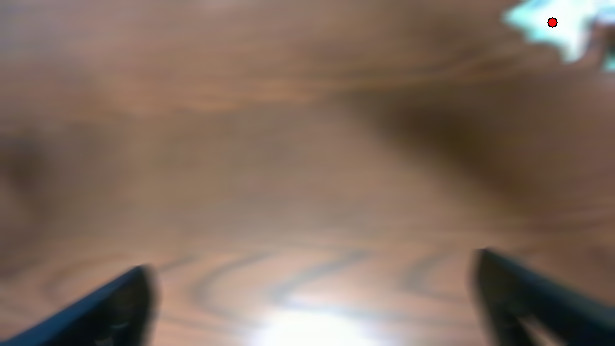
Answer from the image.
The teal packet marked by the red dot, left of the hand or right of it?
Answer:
right
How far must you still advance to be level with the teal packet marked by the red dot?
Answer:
0.278 m
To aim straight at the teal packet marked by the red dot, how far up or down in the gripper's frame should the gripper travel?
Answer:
up: 0.079 m
